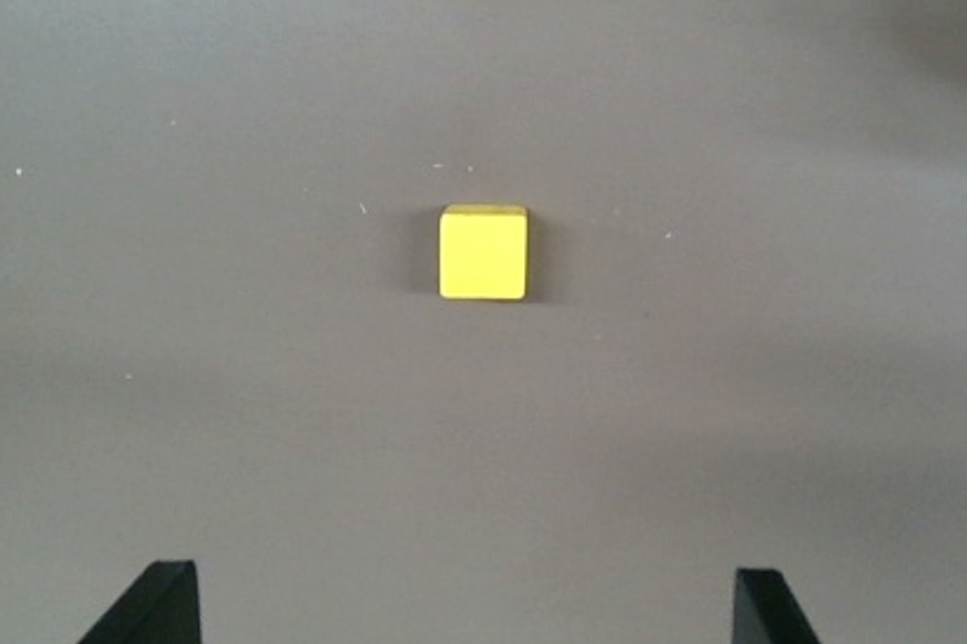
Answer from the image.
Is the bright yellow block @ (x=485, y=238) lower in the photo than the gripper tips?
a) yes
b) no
b) no

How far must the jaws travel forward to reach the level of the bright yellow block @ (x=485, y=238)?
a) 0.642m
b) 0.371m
b) 0.371m

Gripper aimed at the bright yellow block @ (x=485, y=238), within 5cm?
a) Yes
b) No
a) Yes

